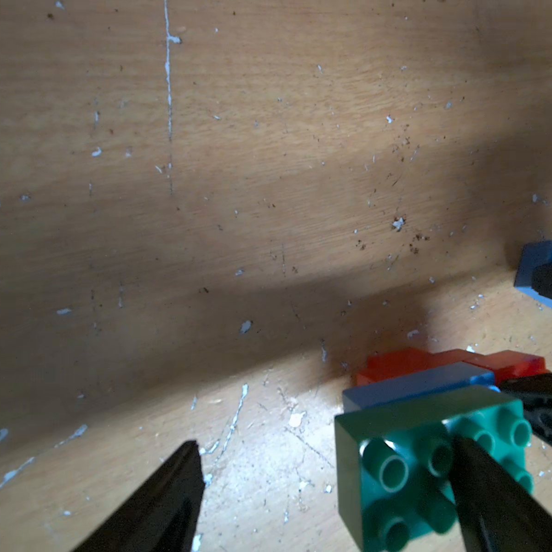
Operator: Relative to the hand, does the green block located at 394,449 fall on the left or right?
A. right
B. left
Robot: A
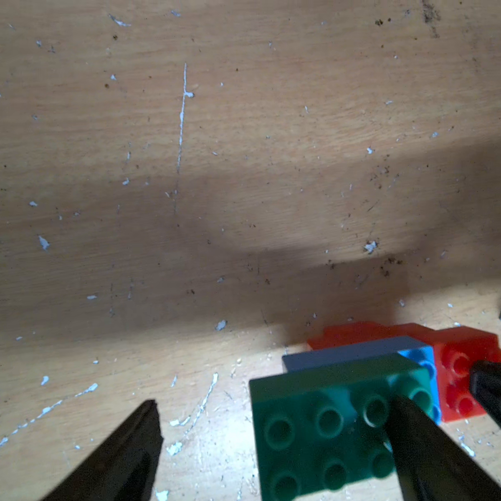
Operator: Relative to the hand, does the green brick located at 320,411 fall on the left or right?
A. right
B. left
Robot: A
